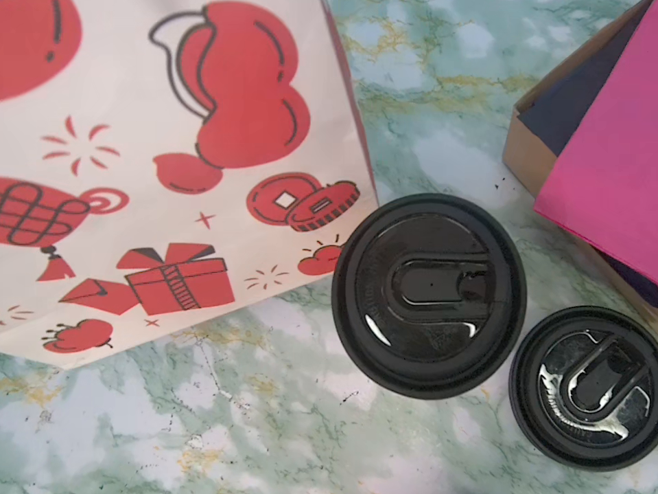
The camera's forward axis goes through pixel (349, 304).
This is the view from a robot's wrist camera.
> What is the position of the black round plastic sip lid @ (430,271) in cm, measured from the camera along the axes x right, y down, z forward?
(1.7, -1.2, 19.9)
